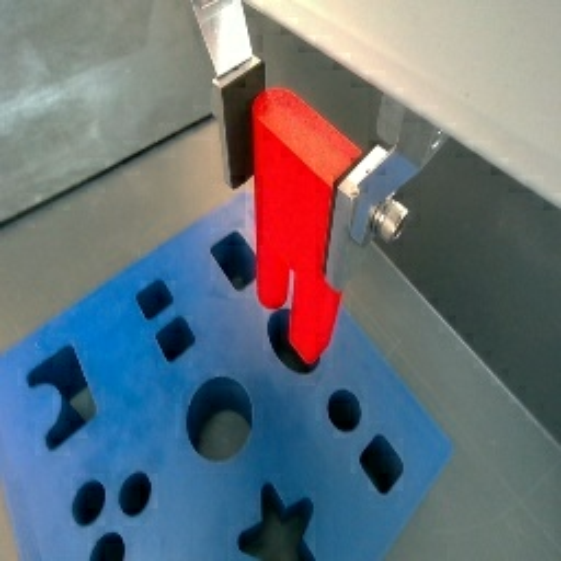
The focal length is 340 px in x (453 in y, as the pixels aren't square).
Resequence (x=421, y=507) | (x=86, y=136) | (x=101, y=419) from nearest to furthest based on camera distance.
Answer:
1. (x=101, y=419)
2. (x=421, y=507)
3. (x=86, y=136)

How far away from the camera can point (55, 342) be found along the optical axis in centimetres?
24.2

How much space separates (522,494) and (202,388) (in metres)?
0.246

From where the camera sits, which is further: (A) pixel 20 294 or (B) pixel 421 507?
(A) pixel 20 294

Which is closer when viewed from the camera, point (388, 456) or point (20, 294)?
point (388, 456)

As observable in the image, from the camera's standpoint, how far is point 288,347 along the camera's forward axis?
294 mm

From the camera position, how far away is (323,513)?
200 mm

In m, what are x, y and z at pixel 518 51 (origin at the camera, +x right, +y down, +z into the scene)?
(0.044, -0.031, 0.061)

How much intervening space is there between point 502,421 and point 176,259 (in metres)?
0.287

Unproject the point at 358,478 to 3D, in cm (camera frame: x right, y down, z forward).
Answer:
(5.2, 9.2, 21.0)

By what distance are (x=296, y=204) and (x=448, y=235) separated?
0.223 m

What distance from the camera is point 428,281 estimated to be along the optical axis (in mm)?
325

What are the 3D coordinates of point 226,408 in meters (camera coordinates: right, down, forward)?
(-0.037, 0.076, 0.270)

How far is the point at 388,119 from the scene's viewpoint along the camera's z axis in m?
0.096

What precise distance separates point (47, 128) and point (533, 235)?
1.517 feet

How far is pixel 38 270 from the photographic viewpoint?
32.9cm

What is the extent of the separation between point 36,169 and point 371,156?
0.386 metres

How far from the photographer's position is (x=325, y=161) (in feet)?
0.390

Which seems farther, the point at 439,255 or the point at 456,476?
the point at 439,255

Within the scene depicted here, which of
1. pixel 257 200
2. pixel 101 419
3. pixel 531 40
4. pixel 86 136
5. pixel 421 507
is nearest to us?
pixel 531 40

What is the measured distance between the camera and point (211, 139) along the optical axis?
427 millimetres

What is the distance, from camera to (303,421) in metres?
0.224

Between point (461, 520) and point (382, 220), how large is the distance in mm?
225
